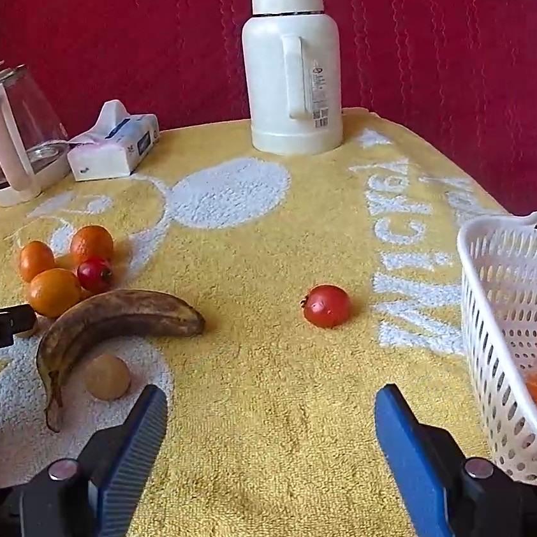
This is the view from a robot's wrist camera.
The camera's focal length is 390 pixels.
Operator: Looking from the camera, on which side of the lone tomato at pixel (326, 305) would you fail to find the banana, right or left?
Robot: Right
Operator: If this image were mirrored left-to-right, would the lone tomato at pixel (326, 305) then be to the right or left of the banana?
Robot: Left
